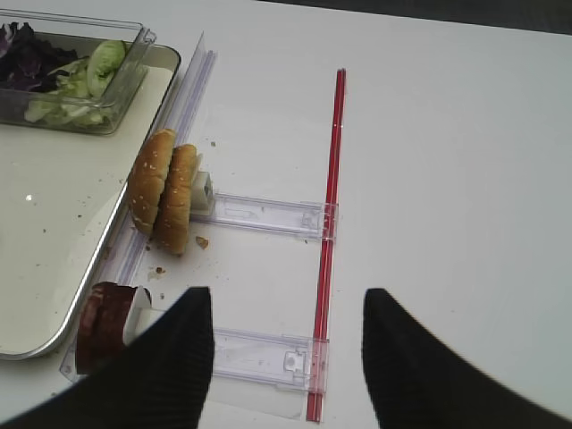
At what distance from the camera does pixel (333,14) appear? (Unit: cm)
From where the picture was taken, pixel (333,14) is about 61.2 centimeters away.

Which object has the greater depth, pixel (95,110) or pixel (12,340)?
Of pixel (95,110) and pixel (12,340), the more distant from the viewpoint is pixel (95,110).

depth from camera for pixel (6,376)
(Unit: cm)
Pixel (6,376) is at a depth of 31.1 centimeters.

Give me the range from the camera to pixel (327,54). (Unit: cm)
The distance between the lens and pixel (327,54) is 55.6 centimeters.

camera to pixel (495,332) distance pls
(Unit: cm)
The z-distance from the camera to pixel (495,332) is 34.9 centimeters.

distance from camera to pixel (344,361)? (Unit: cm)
The camera is separated from pixel (344,361) by 32.9 centimeters.

